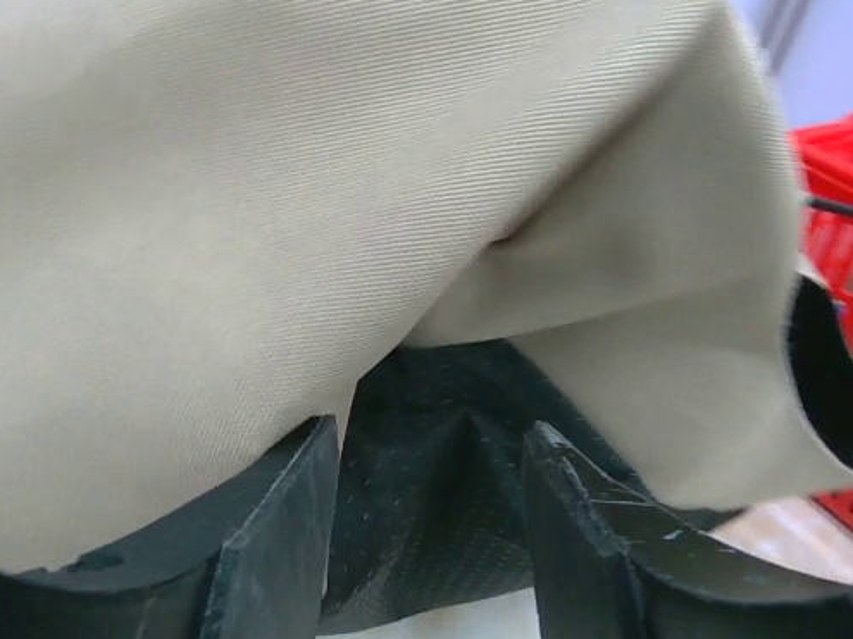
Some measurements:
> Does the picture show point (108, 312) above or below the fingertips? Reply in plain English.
In the picture, point (108, 312) is above the fingertips.
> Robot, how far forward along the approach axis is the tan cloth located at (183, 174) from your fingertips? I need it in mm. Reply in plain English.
Only counting the approach direction, the tan cloth located at (183, 174) is forward of the fingertip plane by 28 mm.
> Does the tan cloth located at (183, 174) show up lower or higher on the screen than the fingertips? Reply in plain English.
In the picture, the tan cloth located at (183, 174) appears higher than the fingertips.
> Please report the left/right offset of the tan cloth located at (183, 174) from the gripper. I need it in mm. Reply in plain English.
The TCP must translate sideways to align with the tan cloth located at (183, 174), by 47 mm left.
